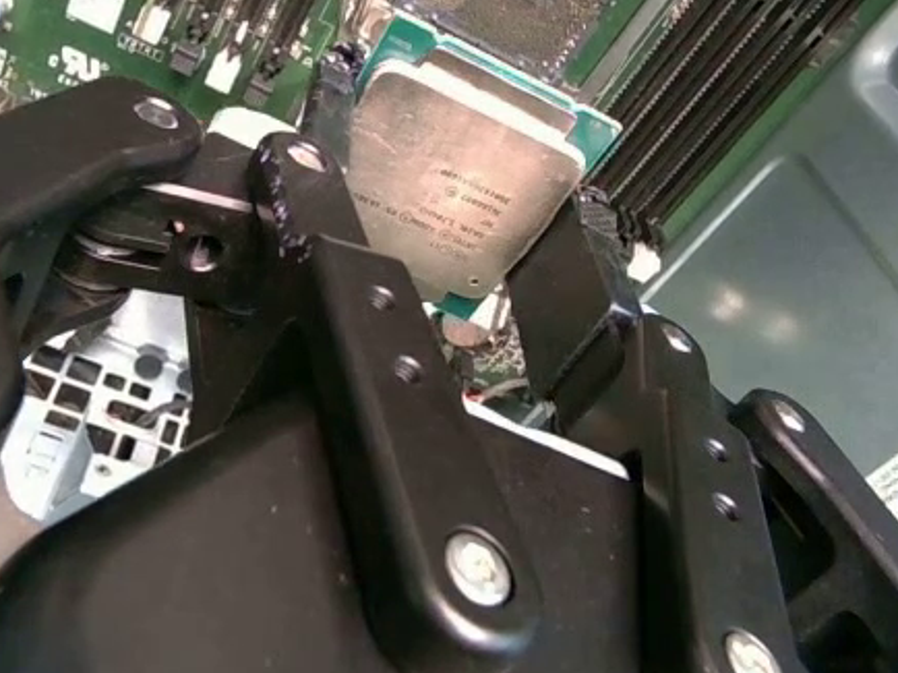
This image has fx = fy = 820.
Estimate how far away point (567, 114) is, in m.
0.145
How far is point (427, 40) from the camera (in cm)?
14.0
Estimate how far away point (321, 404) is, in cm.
7.8
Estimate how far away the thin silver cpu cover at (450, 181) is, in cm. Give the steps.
Physical span ≈ 3.9 cm
Endpoints: (353, 132), (543, 228)
Apparent span = √((543 − 353)² + (228 − 132)²) = 213 px
Distance from the camera = focal length × physical span / apparent span = 820 × 3.9 / 213 = 15.0 cm
